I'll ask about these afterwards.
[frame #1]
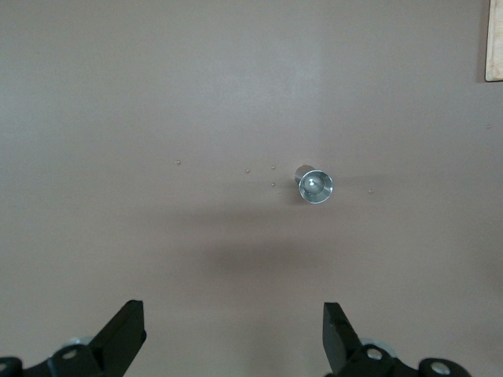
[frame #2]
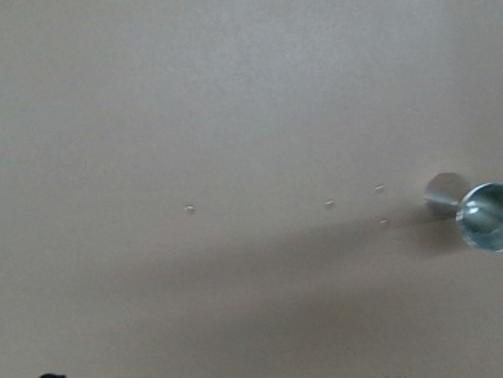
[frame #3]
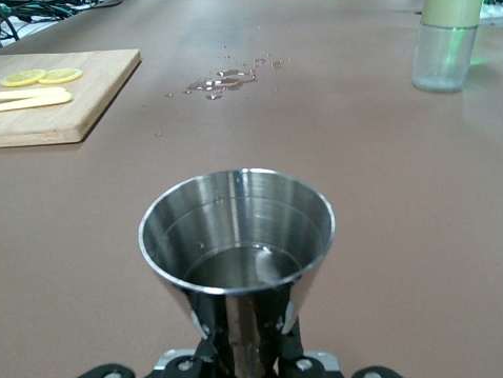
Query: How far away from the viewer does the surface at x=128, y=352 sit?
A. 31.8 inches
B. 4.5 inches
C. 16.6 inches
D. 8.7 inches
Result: D
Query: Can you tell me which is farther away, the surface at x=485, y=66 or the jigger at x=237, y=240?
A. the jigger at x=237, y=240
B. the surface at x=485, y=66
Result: B
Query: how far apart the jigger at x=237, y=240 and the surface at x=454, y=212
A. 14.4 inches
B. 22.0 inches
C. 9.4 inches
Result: C
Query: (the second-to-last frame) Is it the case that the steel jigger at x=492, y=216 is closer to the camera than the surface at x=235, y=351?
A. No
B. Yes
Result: B
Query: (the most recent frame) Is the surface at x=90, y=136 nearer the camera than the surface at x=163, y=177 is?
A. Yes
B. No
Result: B
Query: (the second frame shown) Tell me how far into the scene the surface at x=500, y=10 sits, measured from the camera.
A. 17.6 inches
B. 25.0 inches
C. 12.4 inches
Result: A
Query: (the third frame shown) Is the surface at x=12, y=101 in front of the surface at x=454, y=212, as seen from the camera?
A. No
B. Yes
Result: A
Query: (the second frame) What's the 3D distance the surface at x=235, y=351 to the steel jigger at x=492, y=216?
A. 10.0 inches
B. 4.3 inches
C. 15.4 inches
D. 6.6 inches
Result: A
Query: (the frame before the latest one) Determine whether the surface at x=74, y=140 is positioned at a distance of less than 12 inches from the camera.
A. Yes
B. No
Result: B
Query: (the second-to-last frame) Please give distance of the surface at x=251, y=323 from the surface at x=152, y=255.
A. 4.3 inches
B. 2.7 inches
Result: A
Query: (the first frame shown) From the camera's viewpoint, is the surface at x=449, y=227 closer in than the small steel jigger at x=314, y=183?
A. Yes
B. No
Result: B
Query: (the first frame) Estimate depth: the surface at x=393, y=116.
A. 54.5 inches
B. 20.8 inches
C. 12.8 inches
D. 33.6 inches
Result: B
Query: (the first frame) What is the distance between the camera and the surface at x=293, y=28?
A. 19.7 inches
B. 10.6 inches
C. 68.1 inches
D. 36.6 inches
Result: A
